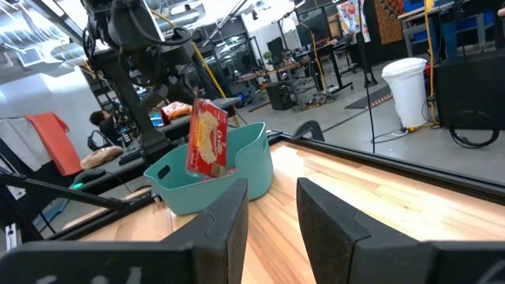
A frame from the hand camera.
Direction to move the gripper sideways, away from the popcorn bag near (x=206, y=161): right.
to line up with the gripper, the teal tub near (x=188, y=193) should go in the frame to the right.
